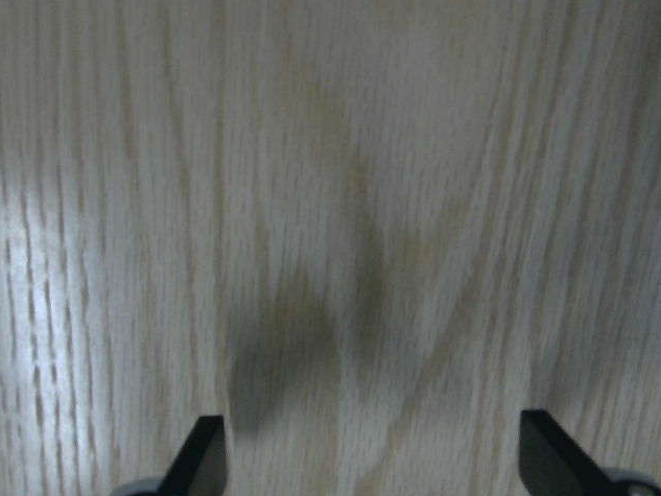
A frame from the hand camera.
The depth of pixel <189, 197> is 159 mm.
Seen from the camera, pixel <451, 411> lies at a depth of 176 mm.
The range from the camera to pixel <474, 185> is 163 mm.
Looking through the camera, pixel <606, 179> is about 165 mm away.
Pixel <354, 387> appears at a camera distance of 173 mm.
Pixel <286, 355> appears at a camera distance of 169 mm.
